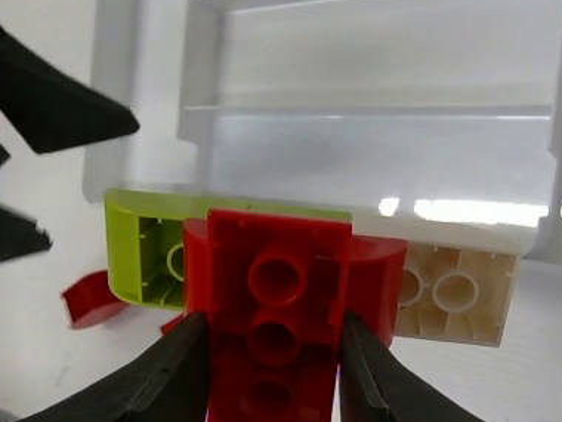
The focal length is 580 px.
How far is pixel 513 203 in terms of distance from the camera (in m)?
0.326

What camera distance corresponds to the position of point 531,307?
0.320m

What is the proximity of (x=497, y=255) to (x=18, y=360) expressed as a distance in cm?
59.3

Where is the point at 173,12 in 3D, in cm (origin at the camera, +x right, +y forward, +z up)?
(-8.9, 49.7, 16.5)

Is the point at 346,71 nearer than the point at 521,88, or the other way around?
the point at 521,88

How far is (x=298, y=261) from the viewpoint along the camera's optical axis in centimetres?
12.6

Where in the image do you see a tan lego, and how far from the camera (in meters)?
(454, 290), 0.177 meters

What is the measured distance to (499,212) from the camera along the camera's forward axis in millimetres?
331

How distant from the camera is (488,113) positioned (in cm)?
33.5

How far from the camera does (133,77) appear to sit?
1.720 ft

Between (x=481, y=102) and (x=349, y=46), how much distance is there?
0.329 feet

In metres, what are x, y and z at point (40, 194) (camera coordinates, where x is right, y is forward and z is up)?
(-0.248, 0.607, 0.016)

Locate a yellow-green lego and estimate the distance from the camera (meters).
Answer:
[148, 253], 0.178 meters

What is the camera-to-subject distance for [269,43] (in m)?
0.434

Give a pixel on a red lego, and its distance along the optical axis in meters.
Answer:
(277, 327), 0.137 meters

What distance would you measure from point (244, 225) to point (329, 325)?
0.030 metres

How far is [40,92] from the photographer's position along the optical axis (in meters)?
0.284

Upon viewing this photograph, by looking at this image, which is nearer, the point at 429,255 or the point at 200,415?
the point at 200,415

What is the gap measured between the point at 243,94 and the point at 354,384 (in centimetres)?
36.9

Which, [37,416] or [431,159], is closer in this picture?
[37,416]
